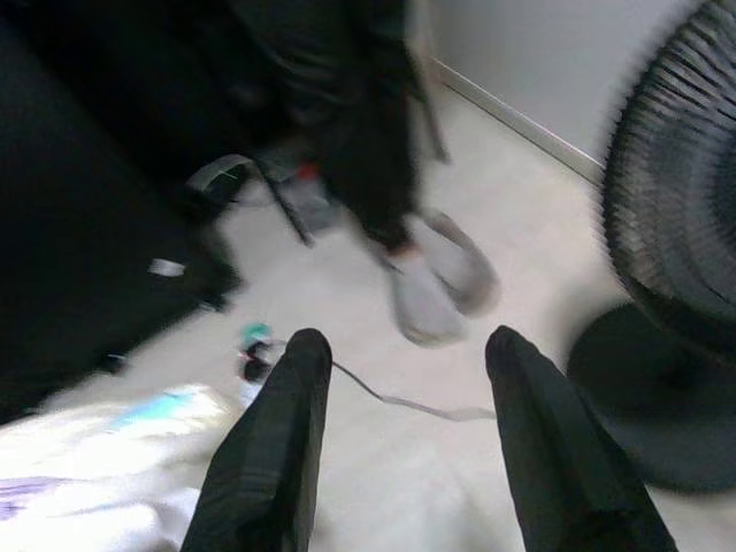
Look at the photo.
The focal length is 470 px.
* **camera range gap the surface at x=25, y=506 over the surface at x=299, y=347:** 24cm.
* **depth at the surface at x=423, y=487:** 78cm.
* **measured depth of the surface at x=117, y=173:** 80cm.
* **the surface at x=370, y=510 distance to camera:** 78cm.
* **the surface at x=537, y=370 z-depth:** 8cm.
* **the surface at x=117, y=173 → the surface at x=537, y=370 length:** 87cm.
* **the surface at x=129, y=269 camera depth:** 90cm.
